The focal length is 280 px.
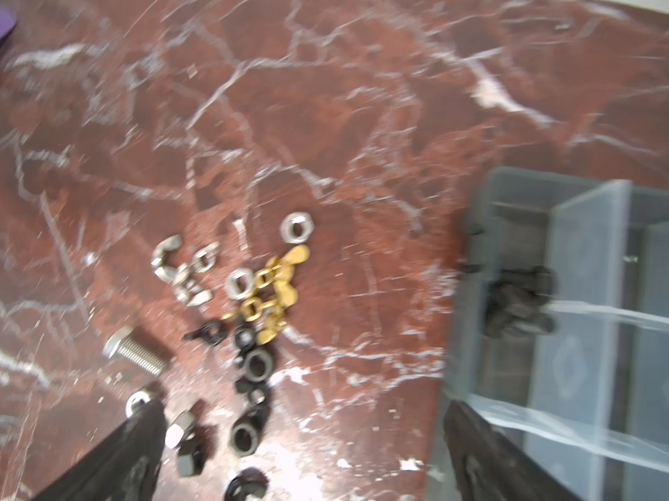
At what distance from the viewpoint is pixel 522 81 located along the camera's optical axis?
0.861 feet

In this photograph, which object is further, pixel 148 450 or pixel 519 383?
pixel 519 383

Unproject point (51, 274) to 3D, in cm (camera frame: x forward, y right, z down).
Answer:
(25.0, -28.2, 2.2)

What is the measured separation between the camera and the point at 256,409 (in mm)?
226

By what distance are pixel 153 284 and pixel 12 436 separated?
0.191 m

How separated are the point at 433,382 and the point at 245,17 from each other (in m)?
0.363

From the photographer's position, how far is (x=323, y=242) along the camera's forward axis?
248 mm

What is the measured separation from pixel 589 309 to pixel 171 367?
12.00 inches

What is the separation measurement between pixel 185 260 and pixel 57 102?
0.230 meters

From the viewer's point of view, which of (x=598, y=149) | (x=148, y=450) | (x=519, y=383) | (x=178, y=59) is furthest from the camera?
(x=178, y=59)

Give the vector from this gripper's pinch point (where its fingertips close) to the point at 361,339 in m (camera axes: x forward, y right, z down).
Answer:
(0.144, 0.032, 0.017)

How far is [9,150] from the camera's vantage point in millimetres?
270

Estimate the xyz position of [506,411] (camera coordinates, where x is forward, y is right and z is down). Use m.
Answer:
(0.221, 0.123, 0.109)

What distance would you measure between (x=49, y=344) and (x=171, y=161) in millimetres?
202

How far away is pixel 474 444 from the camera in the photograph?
0.082m

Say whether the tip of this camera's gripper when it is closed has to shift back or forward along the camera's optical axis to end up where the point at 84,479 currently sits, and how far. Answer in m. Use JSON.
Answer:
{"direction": "back", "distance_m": 0.036}

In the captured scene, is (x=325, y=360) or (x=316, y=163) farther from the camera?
(x=316, y=163)

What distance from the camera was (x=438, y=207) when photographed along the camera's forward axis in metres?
0.250

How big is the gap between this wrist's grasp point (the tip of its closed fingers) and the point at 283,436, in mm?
165

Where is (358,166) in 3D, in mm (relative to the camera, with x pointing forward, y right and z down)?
(256, 20, -70)

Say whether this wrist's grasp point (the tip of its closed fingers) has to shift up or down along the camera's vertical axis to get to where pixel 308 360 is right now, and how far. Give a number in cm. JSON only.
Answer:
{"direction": "down", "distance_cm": 3.5}

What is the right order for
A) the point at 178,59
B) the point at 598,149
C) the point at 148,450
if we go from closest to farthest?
the point at 148,450, the point at 598,149, the point at 178,59

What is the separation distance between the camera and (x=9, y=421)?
23.2 centimetres

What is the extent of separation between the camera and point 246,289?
23.3 centimetres

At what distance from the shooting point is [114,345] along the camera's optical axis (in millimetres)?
217

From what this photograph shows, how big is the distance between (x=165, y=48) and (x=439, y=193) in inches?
12.08

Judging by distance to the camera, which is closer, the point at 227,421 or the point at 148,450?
the point at 148,450
